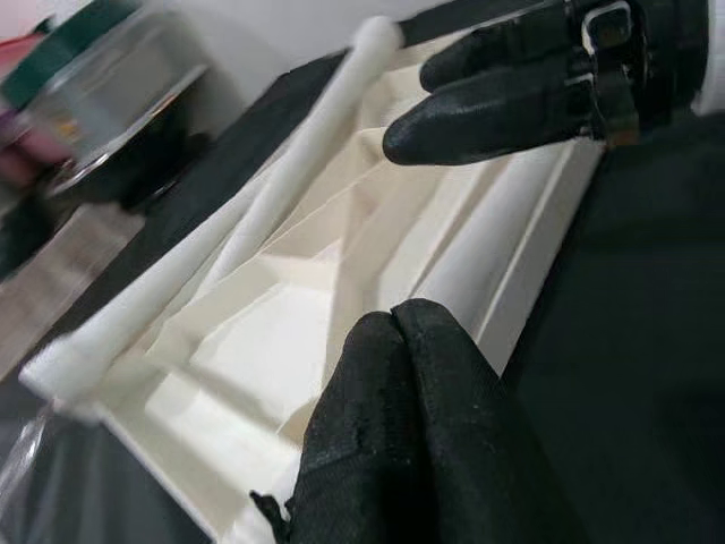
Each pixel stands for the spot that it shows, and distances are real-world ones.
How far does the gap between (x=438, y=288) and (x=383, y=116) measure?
283 mm

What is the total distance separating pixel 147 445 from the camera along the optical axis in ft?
0.945

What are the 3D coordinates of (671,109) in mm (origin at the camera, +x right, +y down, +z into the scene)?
(92, -50, 141)

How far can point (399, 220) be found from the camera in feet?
1.022

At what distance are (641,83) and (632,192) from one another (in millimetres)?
136

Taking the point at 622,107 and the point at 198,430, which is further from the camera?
the point at 198,430

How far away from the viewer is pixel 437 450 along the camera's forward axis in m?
0.061

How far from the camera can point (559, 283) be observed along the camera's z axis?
0.241 metres

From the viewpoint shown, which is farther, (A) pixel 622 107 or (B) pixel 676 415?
(B) pixel 676 415

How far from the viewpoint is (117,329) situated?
34.6 centimetres

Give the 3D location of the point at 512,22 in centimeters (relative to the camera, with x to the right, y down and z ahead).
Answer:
(5.6, -9.7, 17.9)

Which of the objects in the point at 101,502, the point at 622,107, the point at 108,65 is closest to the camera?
the point at 622,107

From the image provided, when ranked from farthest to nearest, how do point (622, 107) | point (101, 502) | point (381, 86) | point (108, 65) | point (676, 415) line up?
point (108, 65), point (381, 86), point (101, 502), point (676, 415), point (622, 107)

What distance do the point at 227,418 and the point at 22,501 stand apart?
224 mm

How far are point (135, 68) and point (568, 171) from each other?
0.824 metres

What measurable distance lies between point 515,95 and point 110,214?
1.050m

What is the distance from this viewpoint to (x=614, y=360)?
0.202 metres

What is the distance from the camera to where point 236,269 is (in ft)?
1.204

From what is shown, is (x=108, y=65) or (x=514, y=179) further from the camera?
(x=108, y=65)

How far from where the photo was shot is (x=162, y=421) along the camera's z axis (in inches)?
12.68

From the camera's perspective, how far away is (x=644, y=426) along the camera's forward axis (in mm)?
180

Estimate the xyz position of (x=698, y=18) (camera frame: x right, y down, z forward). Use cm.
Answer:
(8.8, -6.8, 12.4)

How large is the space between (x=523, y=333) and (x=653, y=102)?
12.3cm
